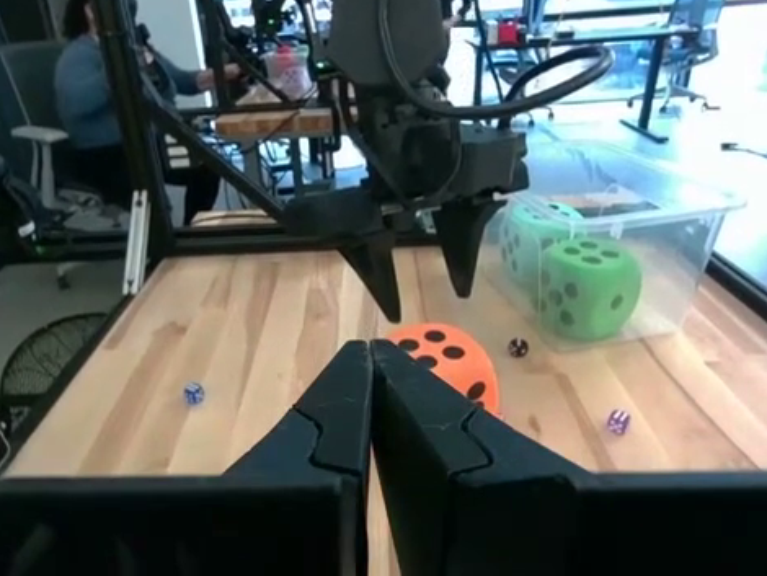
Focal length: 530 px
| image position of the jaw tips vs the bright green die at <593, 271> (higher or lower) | lower |
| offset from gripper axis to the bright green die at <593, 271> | right by 9 inches, down by 4 inches |
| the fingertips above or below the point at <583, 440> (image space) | above |
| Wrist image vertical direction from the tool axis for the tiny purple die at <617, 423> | down |
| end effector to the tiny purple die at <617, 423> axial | 10 inches |
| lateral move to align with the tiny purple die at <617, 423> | right by 9 inches |
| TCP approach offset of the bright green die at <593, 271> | 14 inches |
